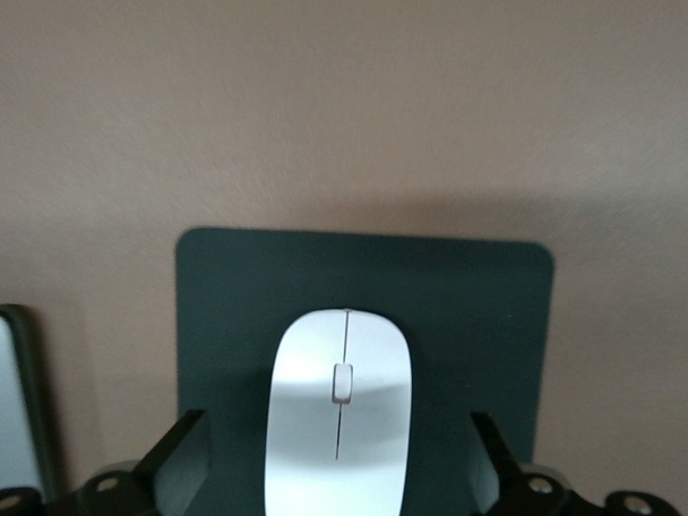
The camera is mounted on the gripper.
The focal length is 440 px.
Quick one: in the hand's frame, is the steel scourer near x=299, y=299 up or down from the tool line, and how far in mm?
Not in the image.
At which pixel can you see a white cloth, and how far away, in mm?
White cloth not found.
Point to a mouse.
x=341, y=419
